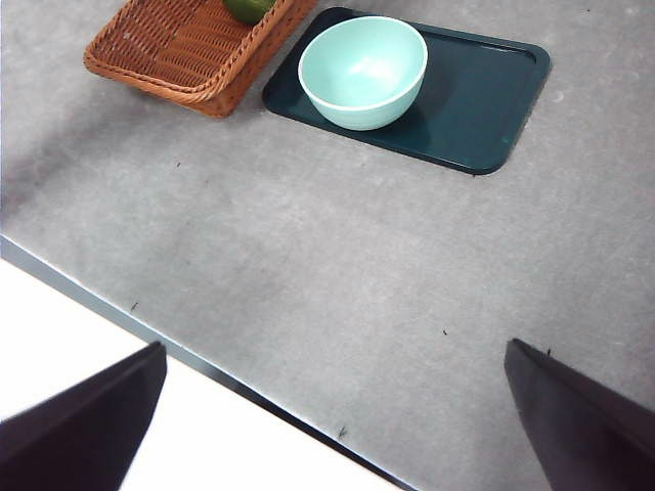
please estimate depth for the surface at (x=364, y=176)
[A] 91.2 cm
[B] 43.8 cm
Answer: B
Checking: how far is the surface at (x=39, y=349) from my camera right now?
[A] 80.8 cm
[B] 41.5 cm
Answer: B
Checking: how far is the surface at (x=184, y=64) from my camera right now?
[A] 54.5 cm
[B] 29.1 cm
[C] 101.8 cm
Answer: A
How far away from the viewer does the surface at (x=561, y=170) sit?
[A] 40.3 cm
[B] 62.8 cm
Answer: A
